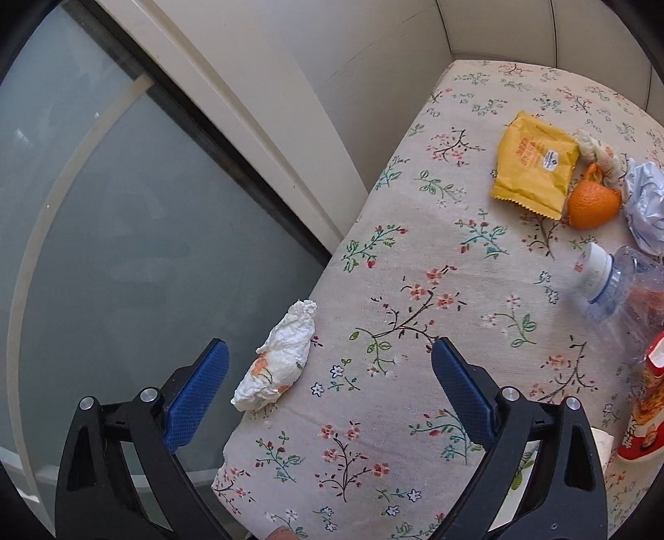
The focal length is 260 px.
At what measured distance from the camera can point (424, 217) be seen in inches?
6.99

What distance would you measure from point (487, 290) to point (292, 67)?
0.623 feet

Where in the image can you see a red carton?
(648, 399)

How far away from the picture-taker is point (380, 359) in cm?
15.4

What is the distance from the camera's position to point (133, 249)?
0.105 m

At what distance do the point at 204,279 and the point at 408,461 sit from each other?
0.571 ft

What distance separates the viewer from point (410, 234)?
178mm

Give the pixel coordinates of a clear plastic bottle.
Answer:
(614, 283)

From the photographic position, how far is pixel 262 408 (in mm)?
168

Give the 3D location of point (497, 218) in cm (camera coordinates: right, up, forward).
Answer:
(12.0, 3.8, 15.4)

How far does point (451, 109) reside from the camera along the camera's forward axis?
21.5 cm

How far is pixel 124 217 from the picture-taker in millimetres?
95

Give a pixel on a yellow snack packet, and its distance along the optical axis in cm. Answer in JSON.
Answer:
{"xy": [533, 170], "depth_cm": 14.3}

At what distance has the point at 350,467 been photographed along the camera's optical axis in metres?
0.130

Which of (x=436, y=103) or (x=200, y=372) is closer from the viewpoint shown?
(x=200, y=372)

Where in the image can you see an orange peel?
(594, 206)

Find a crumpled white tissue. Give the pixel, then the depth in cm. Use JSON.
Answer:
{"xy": [277, 362], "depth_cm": 15.5}

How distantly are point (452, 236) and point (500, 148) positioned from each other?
0.098m

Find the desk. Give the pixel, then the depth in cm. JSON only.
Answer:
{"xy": [415, 416], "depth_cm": 13.1}

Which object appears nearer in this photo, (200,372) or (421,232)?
(200,372)

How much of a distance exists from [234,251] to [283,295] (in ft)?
0.224

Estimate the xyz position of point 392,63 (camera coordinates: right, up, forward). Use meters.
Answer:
(0.124, 0.423, 0.382)

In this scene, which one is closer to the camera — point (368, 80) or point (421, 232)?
point (421, 232)
